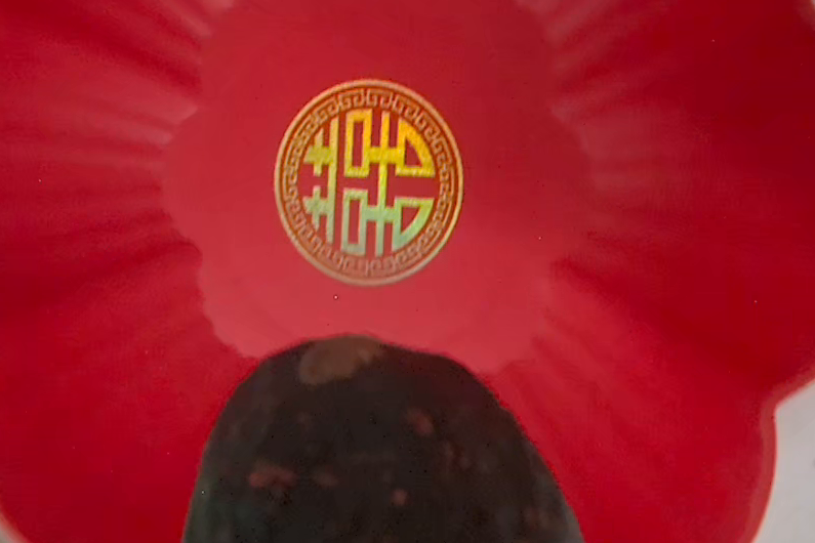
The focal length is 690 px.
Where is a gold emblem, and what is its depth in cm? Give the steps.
Pixel: (366, 165)
Edge pixels: (275, 182), (462, 182)
Size in the image = 462 - 275 = 187 px
Actual size ≈ 6.0 cm
Distance from the camera = focal length · actual size / size in the image = 690 · 6.0 / 187 = 22.1 cm
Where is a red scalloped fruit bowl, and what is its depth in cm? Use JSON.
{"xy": [373, 45], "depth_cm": 21.3}
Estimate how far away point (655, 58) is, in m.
0.186
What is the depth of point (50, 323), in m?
0.205
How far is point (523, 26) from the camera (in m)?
0.205
